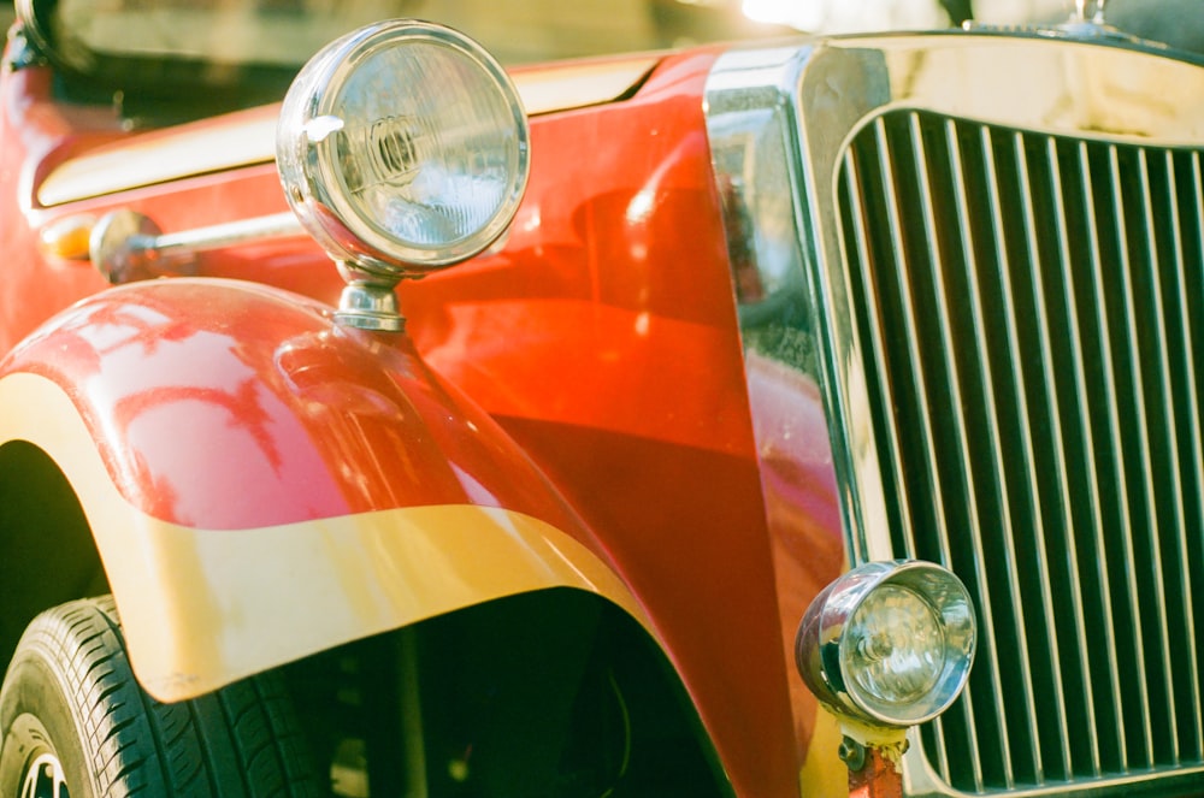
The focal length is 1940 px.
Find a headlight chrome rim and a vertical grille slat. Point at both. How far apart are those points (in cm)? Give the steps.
Headlight chrome rim: pixel (330, 176), depth ≈ 139.9 cm
Vertical grille slat: pixel (1055, 450), depth ≈ 159.5 cm
Difference across the image ≈ 60.2 cm
Depth difference = 159.5 - 139.9 = 19.6 cm
Straight-line distance = √(difference across the image² + depth difference²) = √(60.2² + 19.6²) = 63.3 cm
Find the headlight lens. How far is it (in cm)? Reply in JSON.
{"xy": [402, 148], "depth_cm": 141.4}
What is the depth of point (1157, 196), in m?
1.690
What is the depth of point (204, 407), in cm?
138.9
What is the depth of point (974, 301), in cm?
156.4
